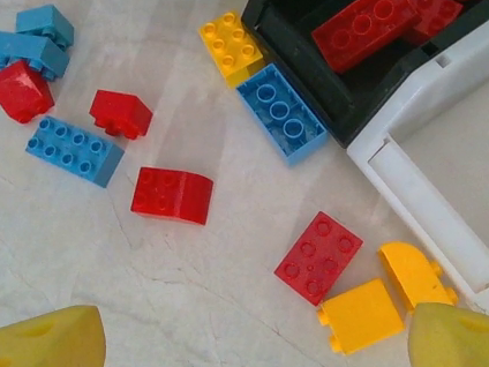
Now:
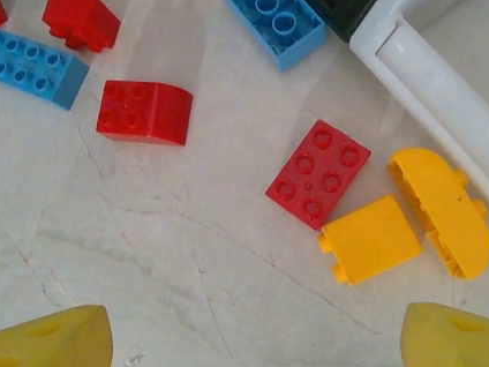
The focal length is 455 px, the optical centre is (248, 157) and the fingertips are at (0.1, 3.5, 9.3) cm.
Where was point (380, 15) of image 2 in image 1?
[371, 133]
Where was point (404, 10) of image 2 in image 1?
[390, 131]
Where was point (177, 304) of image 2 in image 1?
[194, 365]
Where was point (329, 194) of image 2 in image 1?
[327, 275]
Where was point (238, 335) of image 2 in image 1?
out of view
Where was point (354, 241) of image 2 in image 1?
[348, 317]
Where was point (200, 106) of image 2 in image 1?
[218, 192]
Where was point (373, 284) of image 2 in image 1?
[363, 354]
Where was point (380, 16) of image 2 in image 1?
[371, 134]
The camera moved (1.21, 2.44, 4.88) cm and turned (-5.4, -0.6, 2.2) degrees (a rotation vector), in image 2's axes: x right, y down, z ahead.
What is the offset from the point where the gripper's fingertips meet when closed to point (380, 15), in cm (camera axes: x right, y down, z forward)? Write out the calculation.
Same point in image 1: (371, 133)
Lens distortion: small
Without the rotation = (371, 133) rotated by (5.4, 0.6, -2.2) degrees = (376, 85)
Disparity in y = 85 − 15 = 70 px
Pixels from centre = 85 − 157 = -72 px
Depth = (focal length × move down − pixels from centre × move ahead) / disparity = (455 × 2.44 − (-72) × 4.88) / 70 = (1110.2 − (-351.36)) / 70 = 1461.56 / 70 = 20.9 cm
Right of the camera = (x − centre x) × depth / focal length = (380 − 248) × 20.9 / 455 = 6.1 cm
Down from the camera = (y − centre y) × depth / focal length = (15 − 157) × 20.9 / 455 = -6.5 cm
From the fingertips = (right, down, depth) − fingertips = (6.1, -6.5, 20.9) − (0.1, 3.5, 9.3) = (6.0, -10.0, 11.6) cm
Between the fingers? no
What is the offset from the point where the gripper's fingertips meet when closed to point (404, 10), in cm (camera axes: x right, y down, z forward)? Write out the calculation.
Same point in image 1: (390, 131)
Lens distortion: small
Without the rotation = (390, 131) rotated by (5.4, 0.6, -2.2) degrees = (395, 82)
Disparity in y = 82 − 10 = 72 px
Pixels from centre = 82 − 157 = -75 px
Depth = (focal length × move down − pixels from centre × move ahead) / disparity = (455 × 2.44 − (-75) × 4.88) / 72 = (1110.2 − (-366)) / 72 = 1476.2 / 72 = 20.5 cm
Right of the camera = (x − centre x) × depth / focal length = (404 − 248) × 20.5 / 455 = 7.0 cm
Down from the camera = (y − centre y) × depth / focal length = (10 − 157) × 20.5 / 455 = -6.6 cm
From the fingertips = (right, down, depth) − fingertips = (7.0, -6.6, 20.5) − (0.1, 3.5, 9.3) = (6.9, -10.1, 11.2) cm
Between the fingers? no
